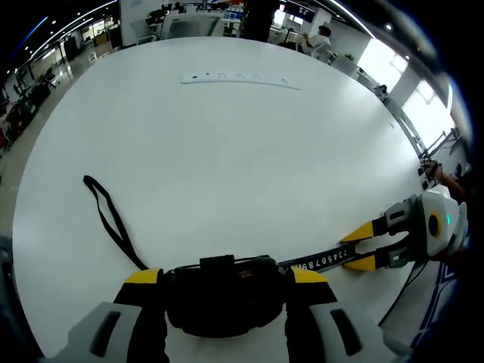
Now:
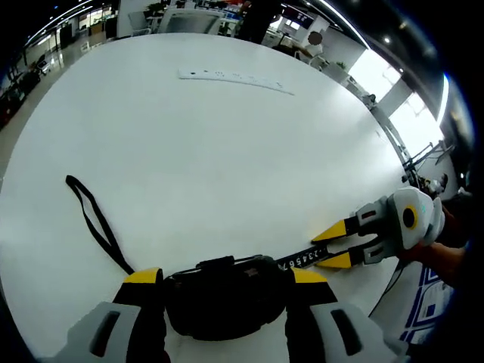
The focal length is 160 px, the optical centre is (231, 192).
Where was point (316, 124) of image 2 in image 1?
[325, 119]
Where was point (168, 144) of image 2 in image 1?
[172, 149]
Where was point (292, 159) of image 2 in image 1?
[298, 158]
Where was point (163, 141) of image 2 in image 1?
[168, 146]
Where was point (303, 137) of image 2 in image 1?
[311, 133]
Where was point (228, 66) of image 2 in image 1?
[232, 67]
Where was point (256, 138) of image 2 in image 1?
[261, 137]
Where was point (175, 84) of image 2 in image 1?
[179, 90]
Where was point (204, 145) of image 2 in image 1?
[207, 148]
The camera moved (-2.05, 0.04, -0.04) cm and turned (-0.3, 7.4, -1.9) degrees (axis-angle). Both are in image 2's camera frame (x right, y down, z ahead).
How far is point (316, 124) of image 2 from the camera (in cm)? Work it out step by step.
In image 1: (325, 119)
Lens distortion: too large to triangulate
Depth ≈ 29.8 cm
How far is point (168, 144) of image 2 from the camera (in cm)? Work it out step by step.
In image 1: (172, 149)
Lens distortion: too large to triangulate
Depth ≈ 18.6 cm
